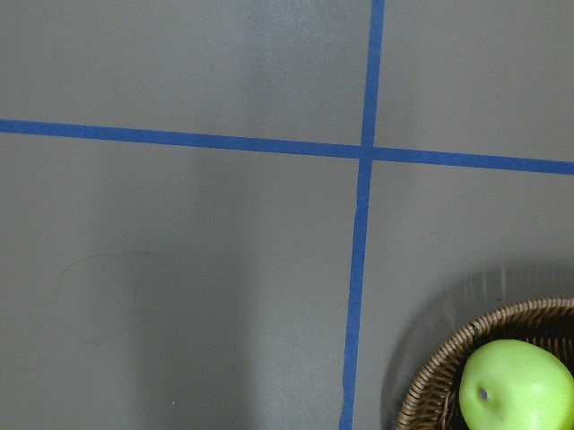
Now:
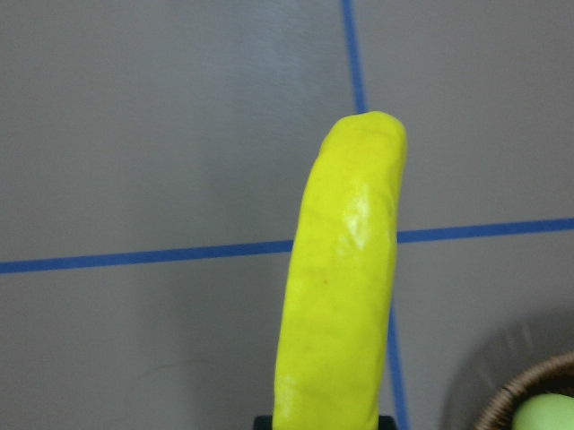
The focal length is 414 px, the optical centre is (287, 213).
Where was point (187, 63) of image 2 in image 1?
out of view
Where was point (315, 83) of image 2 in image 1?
out of view
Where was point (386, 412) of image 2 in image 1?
[337, 335]
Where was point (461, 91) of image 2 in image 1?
out of view
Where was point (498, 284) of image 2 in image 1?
[483, 220]
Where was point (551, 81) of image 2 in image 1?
out of view
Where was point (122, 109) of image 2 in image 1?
out of view
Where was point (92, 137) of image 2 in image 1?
out of view
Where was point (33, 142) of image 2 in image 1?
out of view
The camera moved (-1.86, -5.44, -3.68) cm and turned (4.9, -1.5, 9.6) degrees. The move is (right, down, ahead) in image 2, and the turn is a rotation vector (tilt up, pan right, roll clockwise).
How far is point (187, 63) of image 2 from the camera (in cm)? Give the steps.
In image 1: out of view, so can't triangulate
Estimated depth ≈ 38.5 cm
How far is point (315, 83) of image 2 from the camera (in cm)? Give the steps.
In image 1: out of view, so can't triangulate
Estimated depth ≈ 37.6 cm
